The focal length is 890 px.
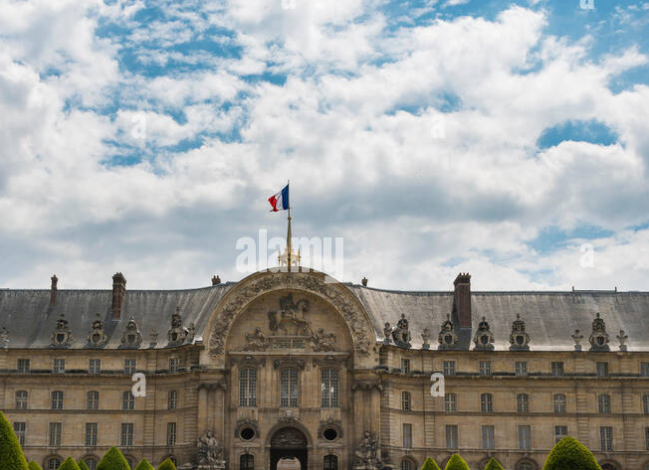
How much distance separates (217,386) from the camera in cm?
6401

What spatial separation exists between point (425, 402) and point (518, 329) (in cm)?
1013

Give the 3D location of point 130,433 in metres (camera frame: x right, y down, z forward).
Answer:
(-14.93, 15.35, 66.84)

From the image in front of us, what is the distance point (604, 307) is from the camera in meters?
75.2

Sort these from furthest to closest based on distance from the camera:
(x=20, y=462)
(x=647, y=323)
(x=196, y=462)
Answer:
(x=647, y=323)
(x=196, y=462)
(x=20, y=462)

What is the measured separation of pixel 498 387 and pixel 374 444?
12174 mm

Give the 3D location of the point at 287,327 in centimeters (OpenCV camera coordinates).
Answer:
(-280, 695, 6579)

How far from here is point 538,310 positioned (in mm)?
74994

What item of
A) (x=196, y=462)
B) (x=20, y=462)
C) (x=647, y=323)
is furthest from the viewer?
(x=647, y=323)

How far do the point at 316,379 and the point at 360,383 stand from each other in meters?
3.31

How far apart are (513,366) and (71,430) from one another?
3496 cm

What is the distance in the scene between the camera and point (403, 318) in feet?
231

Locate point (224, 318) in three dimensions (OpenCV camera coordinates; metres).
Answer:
(-7.45, 6.25, 65.41)

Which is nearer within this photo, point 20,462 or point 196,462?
point 20,462

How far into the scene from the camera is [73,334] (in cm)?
7108

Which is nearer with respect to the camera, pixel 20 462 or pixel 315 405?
pixel 20 462

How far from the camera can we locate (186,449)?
6435 cm

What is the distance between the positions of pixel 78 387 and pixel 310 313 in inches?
757

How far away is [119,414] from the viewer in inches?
2649

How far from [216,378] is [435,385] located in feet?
56.1

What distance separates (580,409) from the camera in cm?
6873

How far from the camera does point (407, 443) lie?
217ft
